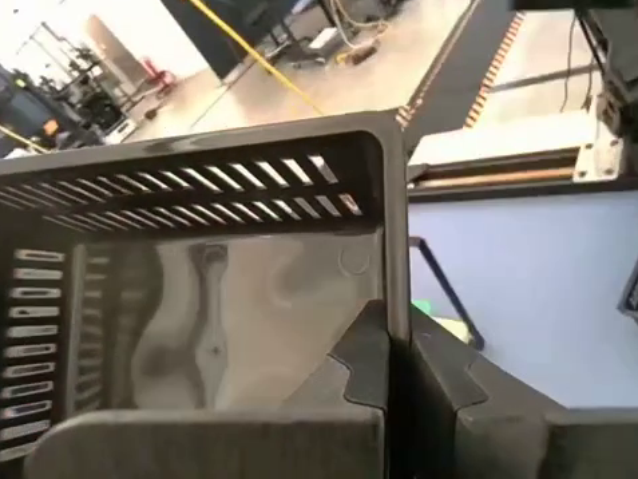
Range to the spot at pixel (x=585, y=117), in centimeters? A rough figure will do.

Somewhere near 59 centimeters.

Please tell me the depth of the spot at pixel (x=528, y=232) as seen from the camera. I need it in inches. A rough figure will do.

Approximately 21 inches.

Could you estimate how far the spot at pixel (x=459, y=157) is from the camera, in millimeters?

About 687 millimeters.

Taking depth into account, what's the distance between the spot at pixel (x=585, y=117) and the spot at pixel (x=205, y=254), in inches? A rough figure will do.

Estimated: 25 inches.

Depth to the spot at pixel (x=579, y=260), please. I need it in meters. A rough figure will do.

It's roughly 0.46 meters from the lens.

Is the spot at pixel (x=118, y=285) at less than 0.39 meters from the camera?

yes

